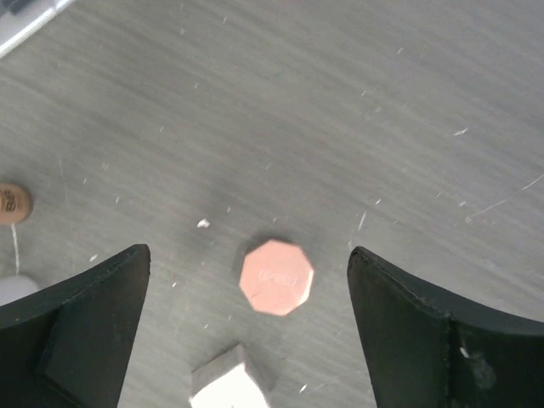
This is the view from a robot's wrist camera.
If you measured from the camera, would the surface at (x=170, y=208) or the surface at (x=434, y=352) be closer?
the surface at (x=434, y=352)
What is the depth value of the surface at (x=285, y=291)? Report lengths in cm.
32.3 centimeters
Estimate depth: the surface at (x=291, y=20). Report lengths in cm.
36.2 centimeters
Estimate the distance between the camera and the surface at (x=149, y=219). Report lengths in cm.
33.9 centimeters
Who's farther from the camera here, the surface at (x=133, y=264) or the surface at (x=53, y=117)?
the surface at (x=53, y=117)
